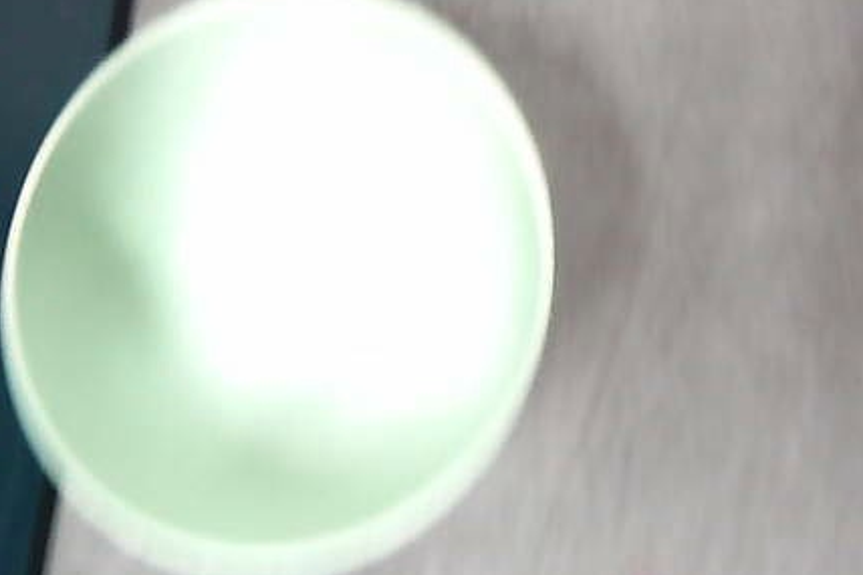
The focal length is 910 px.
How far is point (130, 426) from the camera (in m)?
0.26
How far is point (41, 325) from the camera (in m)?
0.24
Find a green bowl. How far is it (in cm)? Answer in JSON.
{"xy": [275, 293], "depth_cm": 27.3}
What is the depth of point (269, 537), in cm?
22.7
